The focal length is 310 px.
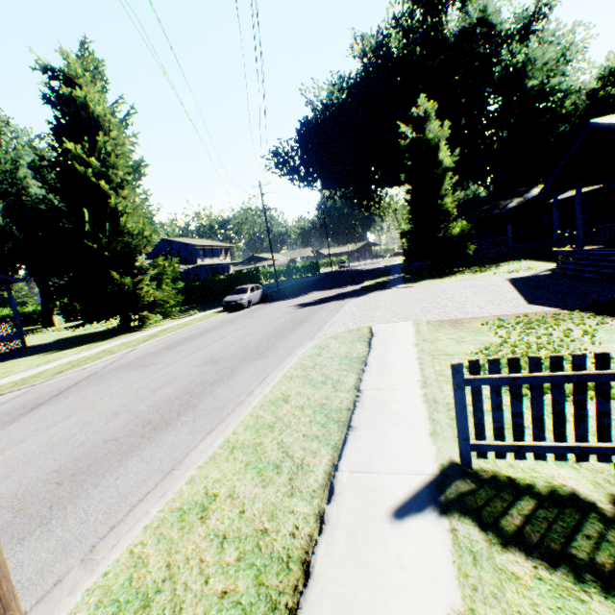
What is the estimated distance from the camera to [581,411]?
10.6 feet

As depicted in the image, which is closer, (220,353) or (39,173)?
(220,353)

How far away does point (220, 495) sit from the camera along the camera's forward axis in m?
3.66

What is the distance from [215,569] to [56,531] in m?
2.38

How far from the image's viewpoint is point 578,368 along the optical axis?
3.18 metres

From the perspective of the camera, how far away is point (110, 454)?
523 cm

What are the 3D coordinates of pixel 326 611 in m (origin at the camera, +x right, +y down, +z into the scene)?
(0.14, 2.25, 2.28)

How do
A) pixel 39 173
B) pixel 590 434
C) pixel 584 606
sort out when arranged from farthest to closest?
1. pixel 39 173
2. pixel 590 434
3. pixel 584 606

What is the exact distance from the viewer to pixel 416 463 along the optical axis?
3.67m

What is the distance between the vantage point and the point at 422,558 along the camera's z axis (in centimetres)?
255

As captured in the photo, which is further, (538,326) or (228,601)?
(538,326)

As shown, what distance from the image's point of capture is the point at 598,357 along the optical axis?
3115 mm

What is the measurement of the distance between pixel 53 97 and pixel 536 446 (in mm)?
28744

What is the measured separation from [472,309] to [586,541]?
31.0ft

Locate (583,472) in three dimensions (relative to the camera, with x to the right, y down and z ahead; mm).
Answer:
(3188, 1902, 3549)

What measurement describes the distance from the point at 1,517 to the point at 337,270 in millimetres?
60370

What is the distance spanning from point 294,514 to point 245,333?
10.7m

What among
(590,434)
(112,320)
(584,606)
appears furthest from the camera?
(112,320)

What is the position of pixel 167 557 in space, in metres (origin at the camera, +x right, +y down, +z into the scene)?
(-1.33, 2.39, 2.94)

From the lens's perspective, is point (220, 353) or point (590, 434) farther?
point (220, 353)

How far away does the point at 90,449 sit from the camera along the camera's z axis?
5488 mm

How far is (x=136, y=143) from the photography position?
20375 mm

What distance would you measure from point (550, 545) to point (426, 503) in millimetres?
1037
